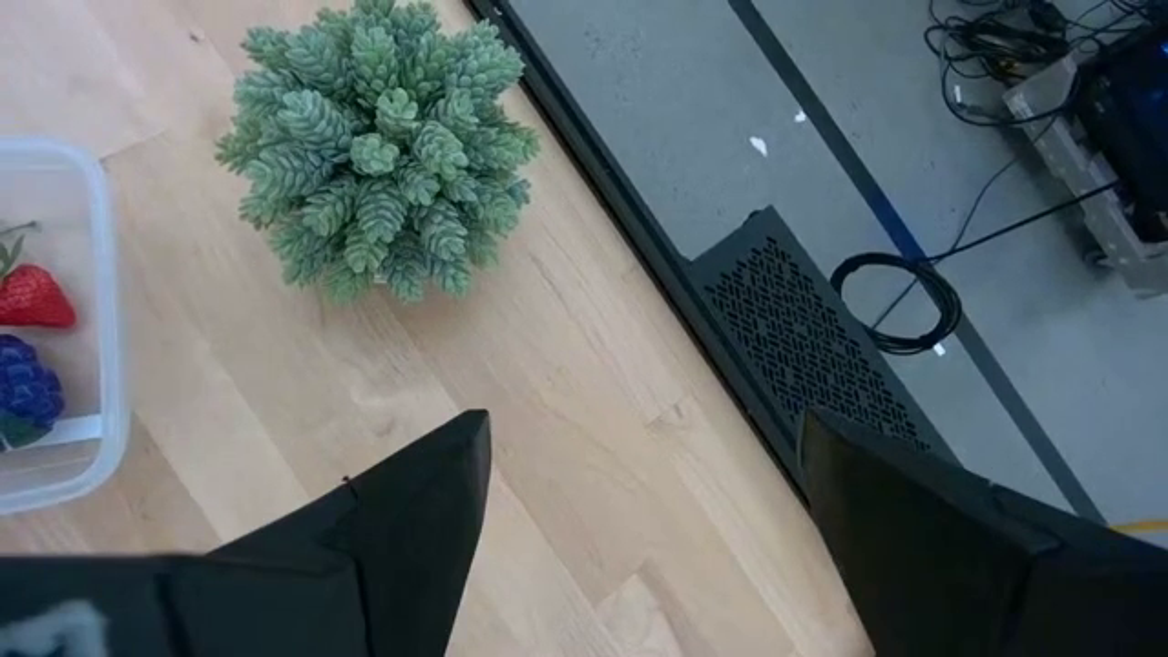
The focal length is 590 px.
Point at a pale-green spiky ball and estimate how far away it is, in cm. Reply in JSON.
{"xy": [375, 145], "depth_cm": 24.3}
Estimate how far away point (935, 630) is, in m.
0.070
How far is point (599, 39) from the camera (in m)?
1.453
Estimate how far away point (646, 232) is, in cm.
40.6
